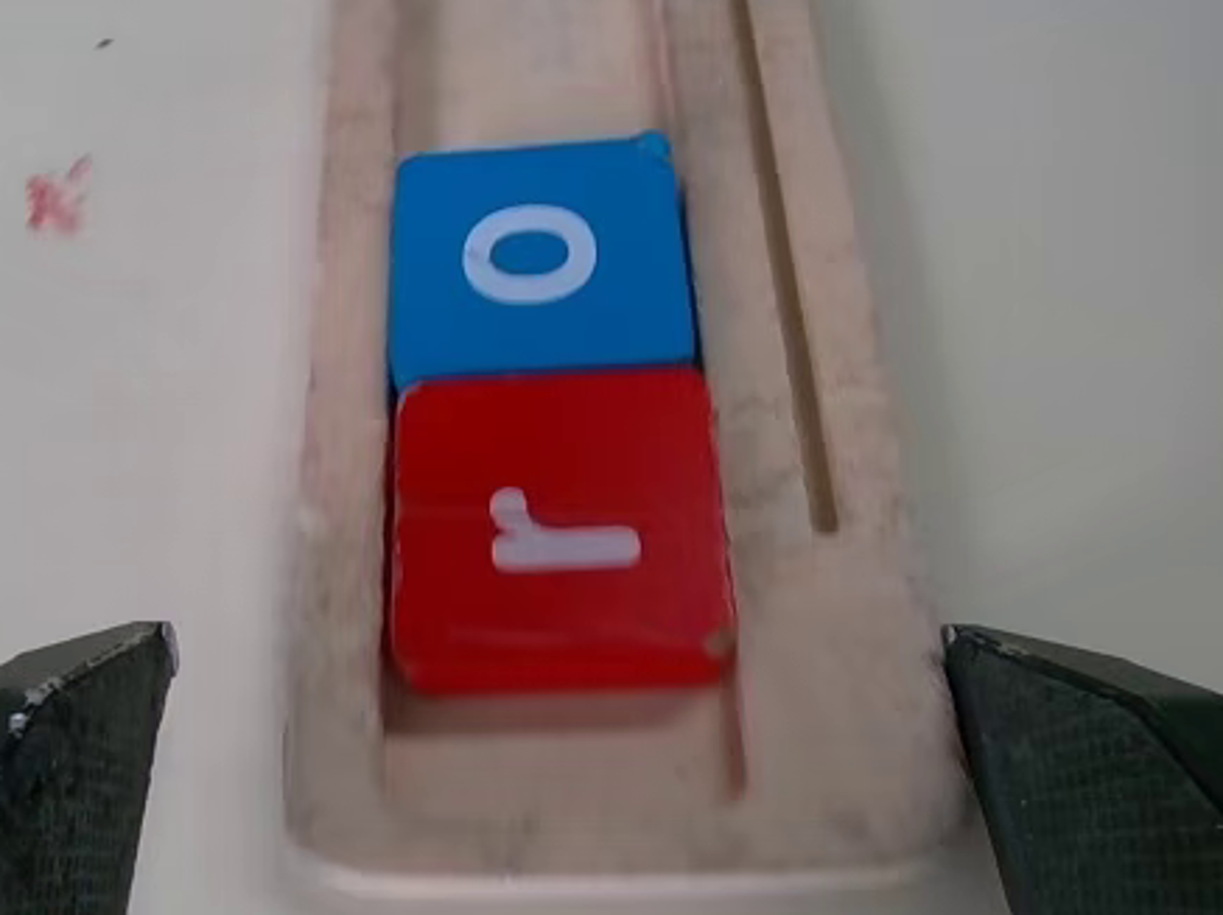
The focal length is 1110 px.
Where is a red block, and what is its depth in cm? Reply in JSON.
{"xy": [558, 533], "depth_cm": 10.3}
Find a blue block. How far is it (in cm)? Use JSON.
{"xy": [538, 258], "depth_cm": 11.7}
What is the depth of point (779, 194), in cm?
12.3
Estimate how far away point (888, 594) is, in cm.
10.2
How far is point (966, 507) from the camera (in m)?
0.113
